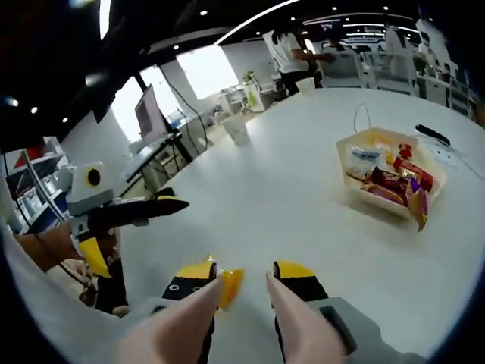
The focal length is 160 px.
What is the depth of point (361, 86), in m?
1.041
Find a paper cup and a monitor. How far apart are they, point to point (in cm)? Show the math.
Paper cup: at (235, 125), depth ≈ 45.4 cm
Monitor: at (148, 114), depth ≈ 57.0 cm
Gap across the image ≈ 42.6 cm
Depth gap = 57.0 − 45.4 = 11.6 cm
Distance = √(gap across the image² + depth gap²) = √(42.6² + 11.6²) = 44.2 cm
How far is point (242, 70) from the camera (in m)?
4.225
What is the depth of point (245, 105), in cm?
385.0
